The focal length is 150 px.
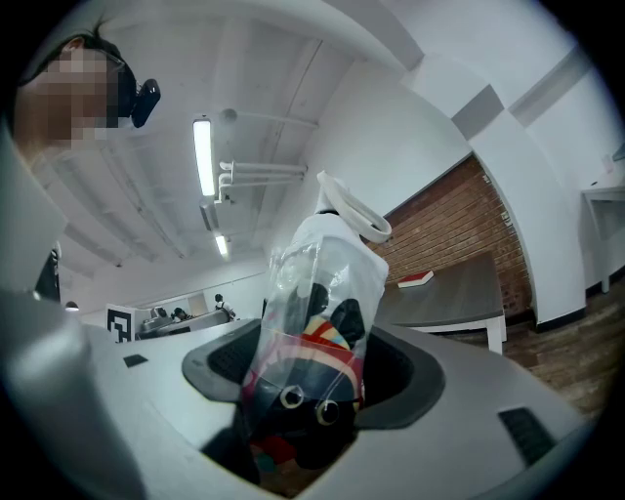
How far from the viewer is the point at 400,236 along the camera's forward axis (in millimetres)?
1452

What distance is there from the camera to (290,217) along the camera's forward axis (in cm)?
324.9

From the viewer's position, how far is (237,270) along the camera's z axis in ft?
16.977

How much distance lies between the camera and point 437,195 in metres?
1.038

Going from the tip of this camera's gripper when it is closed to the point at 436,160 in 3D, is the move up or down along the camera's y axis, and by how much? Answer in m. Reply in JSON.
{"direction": "up", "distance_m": 0.765}

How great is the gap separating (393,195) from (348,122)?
1085 mm

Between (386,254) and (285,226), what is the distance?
8.343 feet

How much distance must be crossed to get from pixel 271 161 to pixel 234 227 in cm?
219.0

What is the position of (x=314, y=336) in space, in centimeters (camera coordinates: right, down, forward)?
(0.2, 4.5, 6.9)

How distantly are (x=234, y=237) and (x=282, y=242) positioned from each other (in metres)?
1.606

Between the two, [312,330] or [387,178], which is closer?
[312,330]

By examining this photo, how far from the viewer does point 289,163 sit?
2.498 m

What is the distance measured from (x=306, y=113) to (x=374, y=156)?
1257 mm

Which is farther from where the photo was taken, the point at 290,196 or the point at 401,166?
the point at 290,196

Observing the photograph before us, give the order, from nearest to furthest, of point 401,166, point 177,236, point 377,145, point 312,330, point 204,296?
point 312,330 → point 401,166 → point 377,145 → point 177,236 → point 204,296

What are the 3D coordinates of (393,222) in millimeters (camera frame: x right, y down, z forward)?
(916, -295, 1495)

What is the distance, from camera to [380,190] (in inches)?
54.85

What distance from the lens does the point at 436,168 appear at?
2.922 feet

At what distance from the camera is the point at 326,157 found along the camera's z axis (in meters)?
1.914

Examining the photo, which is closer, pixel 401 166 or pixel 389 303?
pixel 389 303

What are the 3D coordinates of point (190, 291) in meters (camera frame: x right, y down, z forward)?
(-4.194, 1.503, 4.244)

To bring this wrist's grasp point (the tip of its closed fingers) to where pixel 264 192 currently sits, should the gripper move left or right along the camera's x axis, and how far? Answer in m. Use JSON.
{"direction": "left", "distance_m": 0.988}

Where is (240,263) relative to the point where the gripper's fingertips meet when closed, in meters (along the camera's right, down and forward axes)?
(-2.641, 0.496, 5.184)

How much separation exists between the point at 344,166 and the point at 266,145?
1.440 metres

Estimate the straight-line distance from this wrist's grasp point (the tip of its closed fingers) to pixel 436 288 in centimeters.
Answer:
107.3

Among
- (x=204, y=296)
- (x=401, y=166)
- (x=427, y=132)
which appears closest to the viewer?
(x=427, y=132)

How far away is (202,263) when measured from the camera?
4688 millimetres
